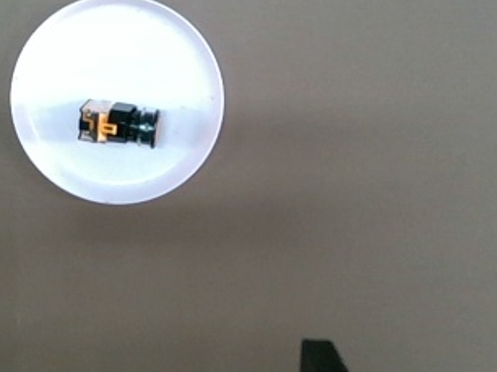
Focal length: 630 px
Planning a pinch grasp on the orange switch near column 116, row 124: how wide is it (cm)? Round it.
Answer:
Around 3 cm, I'd say.
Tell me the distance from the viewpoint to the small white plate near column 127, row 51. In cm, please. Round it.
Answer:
It's about 56 cm away.
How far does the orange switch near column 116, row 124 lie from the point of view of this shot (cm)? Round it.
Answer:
53 cm, roughly.
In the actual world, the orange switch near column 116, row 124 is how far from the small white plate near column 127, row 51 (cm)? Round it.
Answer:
They're about 7 cm apart.
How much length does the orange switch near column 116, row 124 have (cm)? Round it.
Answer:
Estimated 6 cm.
